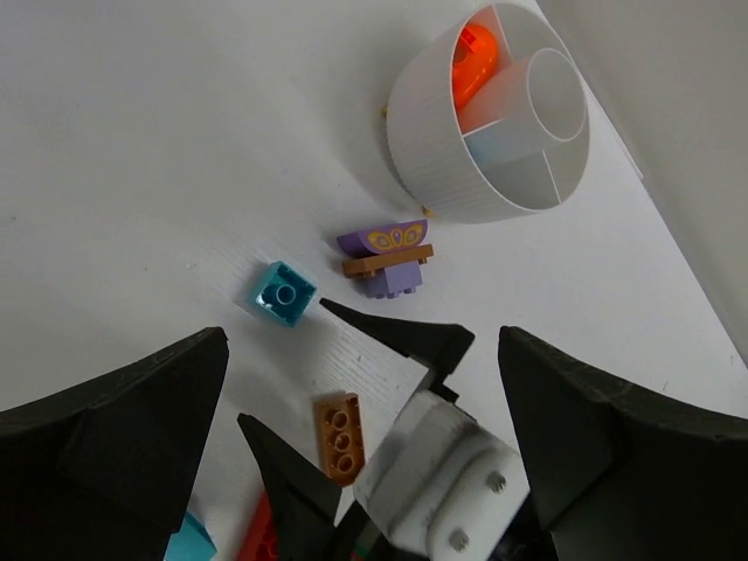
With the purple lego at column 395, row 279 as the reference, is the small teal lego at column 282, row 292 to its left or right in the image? left
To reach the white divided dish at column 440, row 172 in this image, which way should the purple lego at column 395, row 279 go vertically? up
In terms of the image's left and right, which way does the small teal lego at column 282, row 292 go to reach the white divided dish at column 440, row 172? right
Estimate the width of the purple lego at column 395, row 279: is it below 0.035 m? Yes
